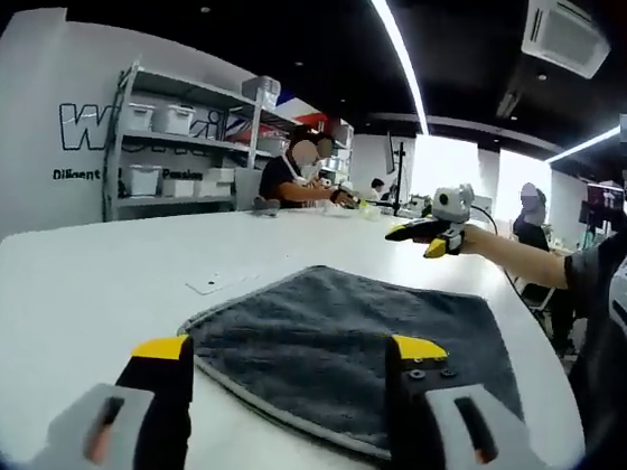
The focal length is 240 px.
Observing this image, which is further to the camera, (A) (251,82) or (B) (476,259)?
(A) (251,82)

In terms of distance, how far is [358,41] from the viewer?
94.07 inches

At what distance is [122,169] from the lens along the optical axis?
182.5 centimetres

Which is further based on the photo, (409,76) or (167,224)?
(409,76)

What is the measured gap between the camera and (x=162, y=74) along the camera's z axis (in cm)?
142.9

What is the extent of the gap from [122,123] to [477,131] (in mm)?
7118

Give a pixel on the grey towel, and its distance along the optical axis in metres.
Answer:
[351, 336], 0.238 metres

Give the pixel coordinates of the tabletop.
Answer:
[68, 291]

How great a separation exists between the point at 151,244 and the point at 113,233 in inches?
7.54

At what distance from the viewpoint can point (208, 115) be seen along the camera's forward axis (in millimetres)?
2707

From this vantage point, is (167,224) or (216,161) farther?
(216,161)

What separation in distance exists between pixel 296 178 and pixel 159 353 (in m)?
1.631

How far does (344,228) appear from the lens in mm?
1056

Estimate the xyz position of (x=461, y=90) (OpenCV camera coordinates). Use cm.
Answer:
(284.8, -269.5, 316.2)

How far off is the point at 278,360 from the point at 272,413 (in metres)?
0.058

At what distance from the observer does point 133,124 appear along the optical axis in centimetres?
142.9

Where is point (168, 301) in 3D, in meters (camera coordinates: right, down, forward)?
(-0.204, 0.096, 0.280)

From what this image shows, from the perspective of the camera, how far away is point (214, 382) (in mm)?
170

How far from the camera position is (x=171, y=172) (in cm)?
245.1
